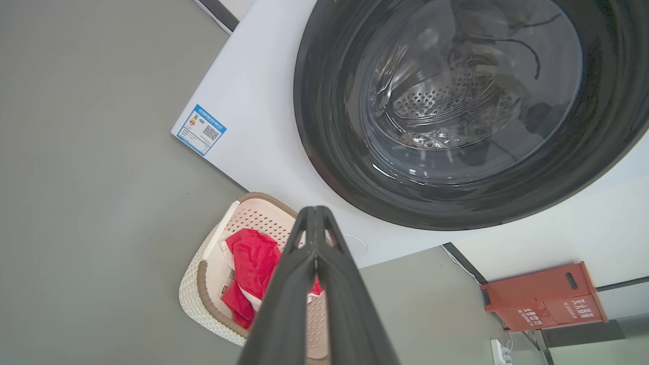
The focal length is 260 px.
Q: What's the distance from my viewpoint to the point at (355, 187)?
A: The camera is 530 millimetres from the point at (355, 187).
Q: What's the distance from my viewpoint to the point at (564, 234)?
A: The camera is 1127 millimetres from the point at (564, 234).
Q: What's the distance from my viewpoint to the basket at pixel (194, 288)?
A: The camera is 369 millimetres from the basket at pixel (194, 288).
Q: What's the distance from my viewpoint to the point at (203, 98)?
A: The camera is 517 millimetres from the point at (203, 98).
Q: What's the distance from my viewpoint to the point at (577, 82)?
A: The camera is 367 millimetres from the point at (577, 82).
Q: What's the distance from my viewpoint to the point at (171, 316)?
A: The camera is 429 millimetres from the point at (171, 316).
